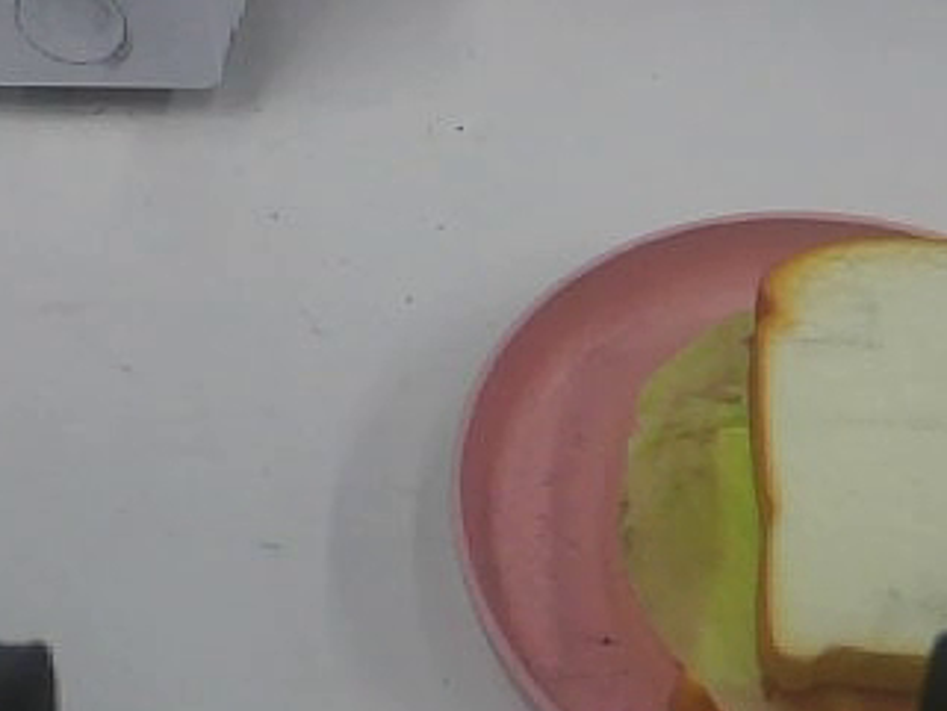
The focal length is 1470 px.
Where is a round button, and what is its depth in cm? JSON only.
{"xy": [69, 19], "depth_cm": 49.3}
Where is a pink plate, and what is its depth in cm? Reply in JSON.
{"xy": [550, 417], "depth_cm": 43.7}
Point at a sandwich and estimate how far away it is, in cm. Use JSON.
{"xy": [916, 449], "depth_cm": 37.5}
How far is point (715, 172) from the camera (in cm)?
51.9
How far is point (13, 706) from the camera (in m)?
0.11
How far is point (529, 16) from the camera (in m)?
0.57
